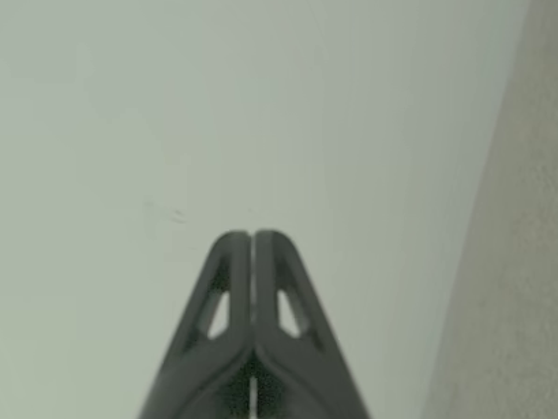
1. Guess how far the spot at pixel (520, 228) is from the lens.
Approximately 36.1cm.
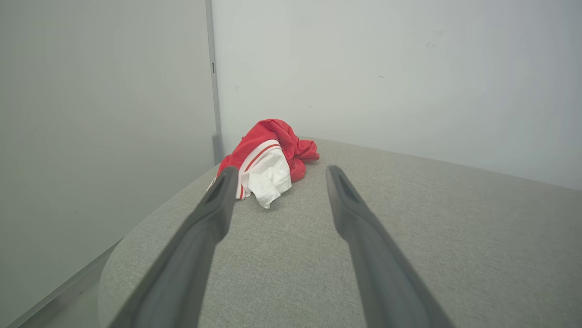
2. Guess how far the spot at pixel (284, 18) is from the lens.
Approximately 69.6cm.
